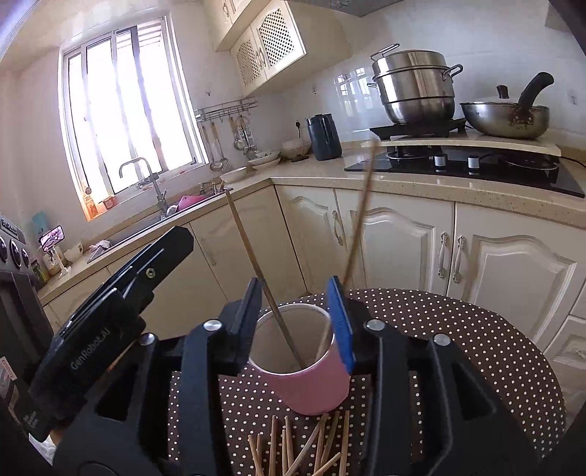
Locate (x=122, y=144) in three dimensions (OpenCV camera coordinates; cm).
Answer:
(-115.6, -54.1, 111.4)

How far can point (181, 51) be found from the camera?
108.9 cm

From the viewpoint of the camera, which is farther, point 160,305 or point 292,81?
point 292,81

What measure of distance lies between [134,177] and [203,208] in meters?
0.797

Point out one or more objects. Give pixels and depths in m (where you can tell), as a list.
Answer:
- cup (311,381): 0.146 m
- blurred chopstick (361,212)

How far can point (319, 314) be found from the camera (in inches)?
7.69

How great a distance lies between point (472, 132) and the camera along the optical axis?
0.539 m

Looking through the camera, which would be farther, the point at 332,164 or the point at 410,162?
the point at 332,164

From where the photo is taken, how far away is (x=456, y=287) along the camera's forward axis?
481 millimetres

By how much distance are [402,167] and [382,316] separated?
0.492 metres

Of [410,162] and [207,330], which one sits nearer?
[207,330]

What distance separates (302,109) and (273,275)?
1165mm

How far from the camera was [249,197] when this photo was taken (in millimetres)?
1007

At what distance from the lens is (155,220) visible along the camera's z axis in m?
1.215

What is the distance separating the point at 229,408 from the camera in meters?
0.203

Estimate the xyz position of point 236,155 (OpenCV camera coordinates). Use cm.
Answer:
(-40.9, -48.8, 149.7)

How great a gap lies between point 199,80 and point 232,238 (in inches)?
45.68

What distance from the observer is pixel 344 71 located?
1071mm
